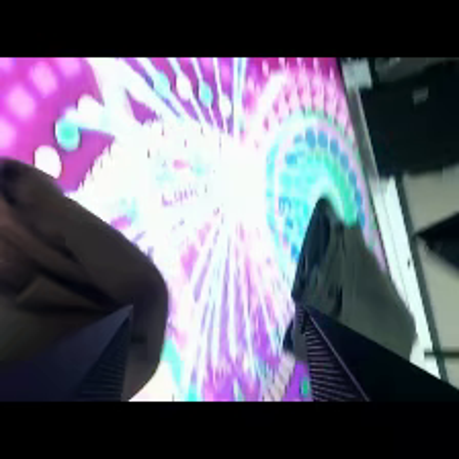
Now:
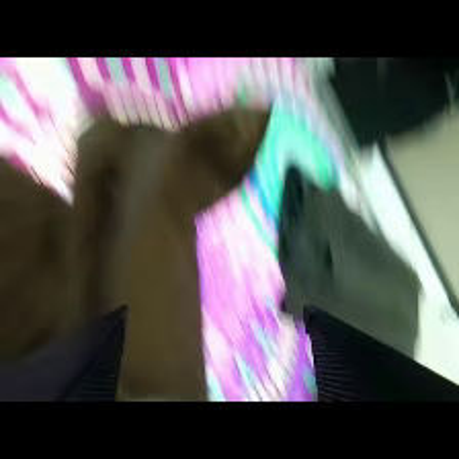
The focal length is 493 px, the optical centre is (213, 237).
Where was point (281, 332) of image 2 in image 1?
[282, 362]
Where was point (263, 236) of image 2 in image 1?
[280, 267]
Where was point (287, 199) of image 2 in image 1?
[309, 233]
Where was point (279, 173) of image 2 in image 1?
[307, 206]
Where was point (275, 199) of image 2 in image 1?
[298, 232]
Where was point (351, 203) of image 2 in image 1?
[366, 244]
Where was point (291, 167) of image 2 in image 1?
[319, 201]
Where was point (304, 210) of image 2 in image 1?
[322, 245]
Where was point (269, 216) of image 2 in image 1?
[290, 248]
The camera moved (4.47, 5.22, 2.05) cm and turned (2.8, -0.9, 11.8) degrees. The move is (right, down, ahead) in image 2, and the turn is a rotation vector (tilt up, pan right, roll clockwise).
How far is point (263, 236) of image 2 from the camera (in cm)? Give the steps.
Match in image 1: (280, 267)
Lens distortion: small
Without the rotation = (280, 267) rotated by (-2.8, 0.9, -11.8) degrees = (295, 276)
Parallax in y = 276 - 236 = 40 px
Pixels from centre = 276 - 237 = 39 px
Depth = (focal length * move down - pixels from centre * move ahead) / parallax = (493 * 5.22 - 39 * 2.05) / 40 = (2573.46 - 79.95) / 40 = 2493.51 / 40 = 62.3 cm
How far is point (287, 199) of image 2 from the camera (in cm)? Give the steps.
Match in image 1: (309, 233)
Lens distortion: small
Without the rotation = (309, 233) rotated by (-2.8, 0.9, -11.8) degrees = (317, 237)
Parallax in y = 237 - 199 = 38 px
Pixels from centre = 237 - 237 = 0 px
Depth = (focal length * move down - pixels from centre * move ahead) / parallax = (493 * 5.22 - 0 * 2.05) / 38 = (2573.46 - 0) / 38 = 2573.46 / 38 = 67.7 cm
